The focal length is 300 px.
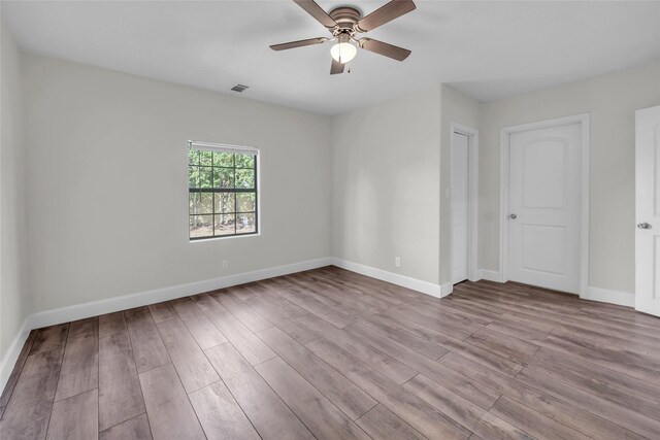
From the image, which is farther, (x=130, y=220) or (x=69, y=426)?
(x=130, y=220)

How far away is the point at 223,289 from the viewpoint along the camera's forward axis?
3.86 metres

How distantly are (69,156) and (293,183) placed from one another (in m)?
2.60

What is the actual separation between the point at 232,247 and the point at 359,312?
1945mm

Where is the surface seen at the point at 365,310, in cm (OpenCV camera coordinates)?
(38, 97, 315)

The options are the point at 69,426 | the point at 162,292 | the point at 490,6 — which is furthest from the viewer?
the point at 162,292

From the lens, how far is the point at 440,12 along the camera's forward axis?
6.82 ft

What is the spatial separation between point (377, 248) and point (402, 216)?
0.65m

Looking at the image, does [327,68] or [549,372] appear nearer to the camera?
[549,372]

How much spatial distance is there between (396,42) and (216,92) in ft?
7.71

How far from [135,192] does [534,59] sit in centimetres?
424

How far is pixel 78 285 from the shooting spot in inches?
116

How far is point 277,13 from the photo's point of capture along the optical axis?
2.10 metres

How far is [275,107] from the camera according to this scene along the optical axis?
14.2 ft

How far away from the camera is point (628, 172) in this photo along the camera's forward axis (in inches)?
123

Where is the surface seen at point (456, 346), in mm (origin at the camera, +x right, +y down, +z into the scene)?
(1020, 1024, 2393)

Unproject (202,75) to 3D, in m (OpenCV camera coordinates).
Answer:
(-1.38, -1.56, 3.20)

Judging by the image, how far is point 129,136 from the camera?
317 centimetres

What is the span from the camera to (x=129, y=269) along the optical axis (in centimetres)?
321

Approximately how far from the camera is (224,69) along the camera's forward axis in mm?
3049

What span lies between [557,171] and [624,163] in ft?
2.01

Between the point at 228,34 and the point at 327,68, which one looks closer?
the point at 228,34

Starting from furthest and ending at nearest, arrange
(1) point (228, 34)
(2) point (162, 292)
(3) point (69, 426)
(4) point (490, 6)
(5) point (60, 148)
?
1. (2) point (162, 292)
2. (5) point (60, 148)
3. (1) point (228, 34)
4. (4) point (490, 6)
5. (3) point (69, 426)
